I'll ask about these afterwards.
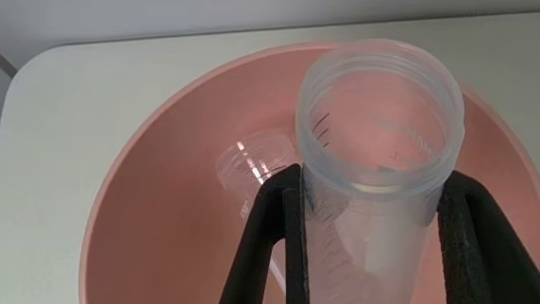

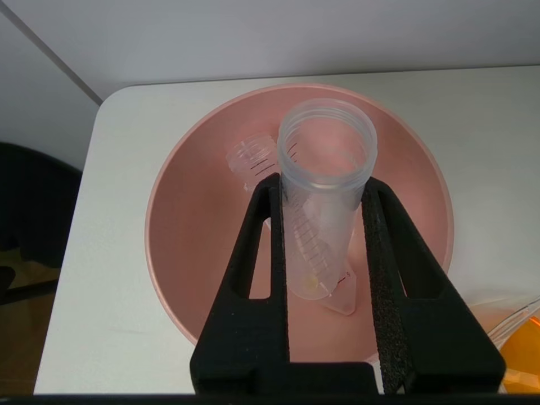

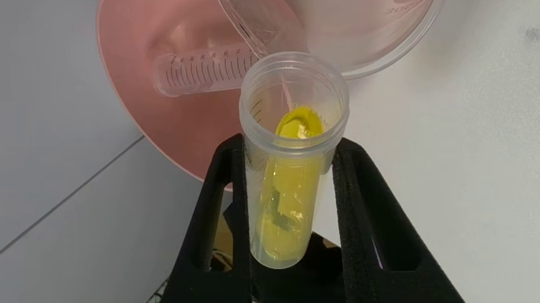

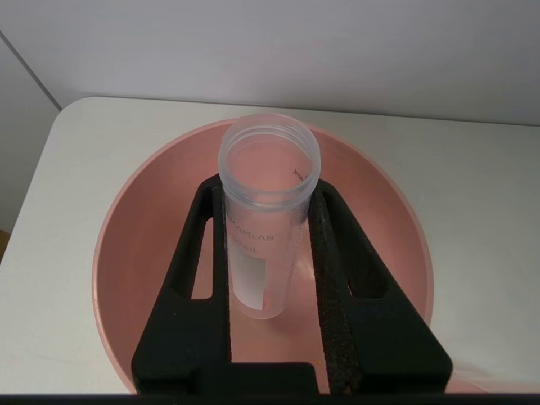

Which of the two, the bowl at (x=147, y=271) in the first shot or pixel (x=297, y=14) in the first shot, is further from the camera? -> Pixel (x=297, y=14) in the first shot is further away.
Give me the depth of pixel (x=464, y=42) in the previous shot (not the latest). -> I'd estimate 21.0 cm.
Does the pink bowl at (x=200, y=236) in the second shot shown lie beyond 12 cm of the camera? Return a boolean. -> true
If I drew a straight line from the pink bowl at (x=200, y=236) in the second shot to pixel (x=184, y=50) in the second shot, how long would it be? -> My estimate is 14.3 cm.
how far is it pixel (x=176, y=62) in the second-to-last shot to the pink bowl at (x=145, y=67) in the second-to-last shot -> Best guess: 3.2 cm.
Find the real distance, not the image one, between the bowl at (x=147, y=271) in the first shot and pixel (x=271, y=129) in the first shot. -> It comes to 7.3 cm.
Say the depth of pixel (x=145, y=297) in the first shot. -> It's 21.9 cm away.
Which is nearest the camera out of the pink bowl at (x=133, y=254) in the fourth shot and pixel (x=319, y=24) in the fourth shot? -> The pink bowl at (x=133, y=254) in the fourth shot is closer to the camera.
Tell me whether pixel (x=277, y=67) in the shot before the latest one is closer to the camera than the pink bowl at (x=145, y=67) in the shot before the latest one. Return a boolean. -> true
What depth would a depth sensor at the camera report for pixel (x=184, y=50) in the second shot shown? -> About 26.9 cm from the camera.
